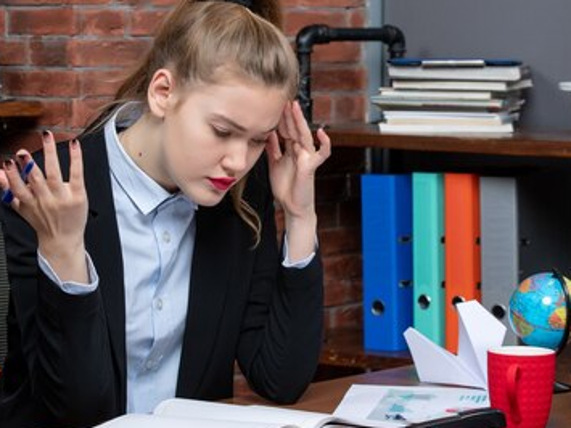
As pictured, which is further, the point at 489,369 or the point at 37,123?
the point at 37,123

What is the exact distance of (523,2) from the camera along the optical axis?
12.4 ft

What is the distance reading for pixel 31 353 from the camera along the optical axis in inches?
93.7

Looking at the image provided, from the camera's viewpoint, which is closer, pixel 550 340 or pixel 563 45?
pixel 550 340

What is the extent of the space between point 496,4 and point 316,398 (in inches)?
64.3

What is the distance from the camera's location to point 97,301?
7.40 ft

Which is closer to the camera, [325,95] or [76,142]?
[76,142]

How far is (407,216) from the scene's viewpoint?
12.1ft

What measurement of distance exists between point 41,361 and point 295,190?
18.6 inches

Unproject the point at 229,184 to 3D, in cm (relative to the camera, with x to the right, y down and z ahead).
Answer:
(-8, -4, 233)

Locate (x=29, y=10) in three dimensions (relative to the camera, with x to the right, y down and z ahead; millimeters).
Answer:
(-543, -432, 3504)

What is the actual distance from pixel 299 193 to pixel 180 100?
244 millimetres

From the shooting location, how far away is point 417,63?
363 centimetres

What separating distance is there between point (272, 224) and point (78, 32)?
981mm

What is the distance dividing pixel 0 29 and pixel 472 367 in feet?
5.20

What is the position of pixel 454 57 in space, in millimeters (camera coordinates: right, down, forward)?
(396, -368, 3894)

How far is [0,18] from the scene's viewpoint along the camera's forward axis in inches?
141

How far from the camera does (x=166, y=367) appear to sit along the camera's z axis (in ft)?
8.23

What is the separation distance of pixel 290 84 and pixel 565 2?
1464 millimetres

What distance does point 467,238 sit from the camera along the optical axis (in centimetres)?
355

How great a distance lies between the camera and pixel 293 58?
2421 mm
